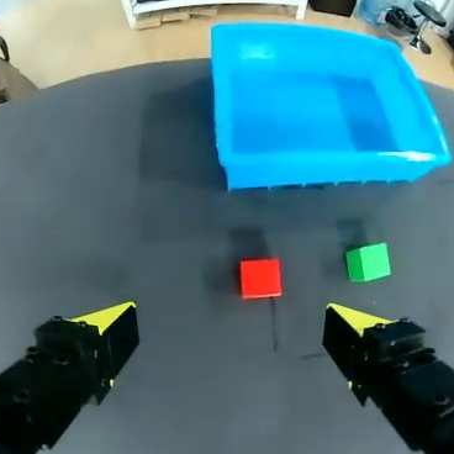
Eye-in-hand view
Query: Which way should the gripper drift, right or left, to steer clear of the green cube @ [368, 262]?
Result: Left
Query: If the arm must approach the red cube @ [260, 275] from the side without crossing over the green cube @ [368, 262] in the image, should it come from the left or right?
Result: Left
